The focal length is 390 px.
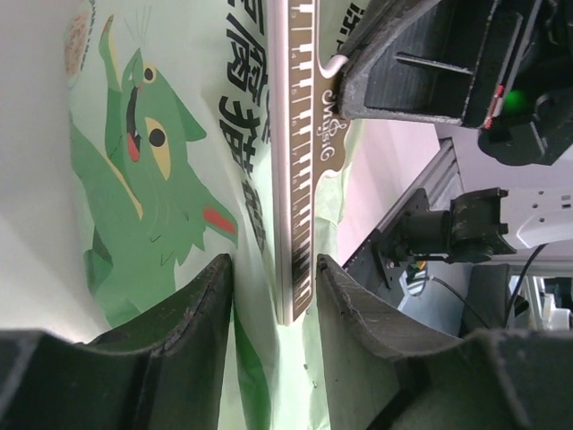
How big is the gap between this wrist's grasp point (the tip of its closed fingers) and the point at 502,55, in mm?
135

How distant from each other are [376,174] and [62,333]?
43.1 centimetres

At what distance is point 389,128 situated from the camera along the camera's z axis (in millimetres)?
589

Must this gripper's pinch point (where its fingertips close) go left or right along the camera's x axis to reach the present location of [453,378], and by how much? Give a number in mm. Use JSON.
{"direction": "right", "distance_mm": 23}

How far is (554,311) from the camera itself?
130.3 cm

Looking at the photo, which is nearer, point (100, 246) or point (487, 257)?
point (100, 246)

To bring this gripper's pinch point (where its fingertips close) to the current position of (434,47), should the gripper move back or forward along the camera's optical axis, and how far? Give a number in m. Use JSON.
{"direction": "forward", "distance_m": 0.022}

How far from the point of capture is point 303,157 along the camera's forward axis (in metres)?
0.13

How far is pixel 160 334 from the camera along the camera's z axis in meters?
0.07

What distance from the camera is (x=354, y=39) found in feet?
0.47

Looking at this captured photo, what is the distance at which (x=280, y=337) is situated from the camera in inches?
5.64

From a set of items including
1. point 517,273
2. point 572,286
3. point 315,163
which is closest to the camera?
point 315,163

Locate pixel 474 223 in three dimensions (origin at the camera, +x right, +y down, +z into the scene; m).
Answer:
(0.234, 0.011, 0.485)

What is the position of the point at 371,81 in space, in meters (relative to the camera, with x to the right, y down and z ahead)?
(0.031, -0.049, 0.142)

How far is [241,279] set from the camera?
13.8 centimetres

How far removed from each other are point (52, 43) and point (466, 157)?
765 millimetres

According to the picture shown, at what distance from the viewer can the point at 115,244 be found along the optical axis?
0.21 meters

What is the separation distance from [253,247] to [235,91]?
59 mm

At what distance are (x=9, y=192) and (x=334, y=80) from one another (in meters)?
0.20

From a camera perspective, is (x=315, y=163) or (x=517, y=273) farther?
(x=517, y=273)

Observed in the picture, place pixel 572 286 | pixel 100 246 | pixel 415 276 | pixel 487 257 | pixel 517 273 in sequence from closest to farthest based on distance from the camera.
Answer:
1. pixel 100 246
2. pixel 487 257
3. pixel 415 276
4. pixel 517 273
5. pixel 572 286

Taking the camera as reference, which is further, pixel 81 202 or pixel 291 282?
pixel 81 202

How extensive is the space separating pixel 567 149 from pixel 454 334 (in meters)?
0.51

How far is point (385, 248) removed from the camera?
532mm

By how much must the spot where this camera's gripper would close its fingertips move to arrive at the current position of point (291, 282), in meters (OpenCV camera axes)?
(0.007, 0.006, -0.012)

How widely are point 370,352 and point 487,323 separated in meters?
0.74

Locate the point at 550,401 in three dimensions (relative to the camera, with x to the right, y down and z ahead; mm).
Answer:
(21, 15, 31)
